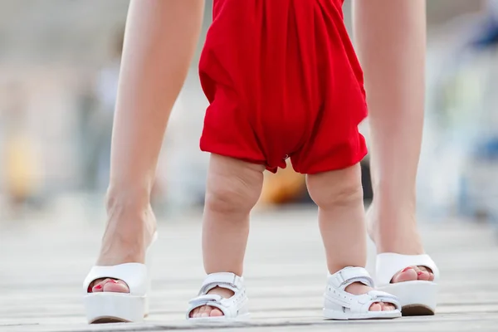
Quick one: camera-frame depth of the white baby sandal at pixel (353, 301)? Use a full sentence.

The z-distance from the camera to the white baby sandal at pixel (353, 301) is 6.2 ft.

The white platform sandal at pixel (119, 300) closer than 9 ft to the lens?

yes

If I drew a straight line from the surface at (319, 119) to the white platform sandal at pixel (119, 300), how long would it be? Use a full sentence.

The surface at (319, 119) and the white platform sandal at pixel (119, 300) sit about 1.4 ft from each other.

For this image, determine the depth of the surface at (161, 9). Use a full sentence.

The image puts the surface at (161, 9) at a depth of 6.8 ft.

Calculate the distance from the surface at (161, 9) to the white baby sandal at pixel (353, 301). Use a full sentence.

Going straight from the surface at (161, 9) to the white baby sandal at pixel (353, 301) covers 1.9 ft.

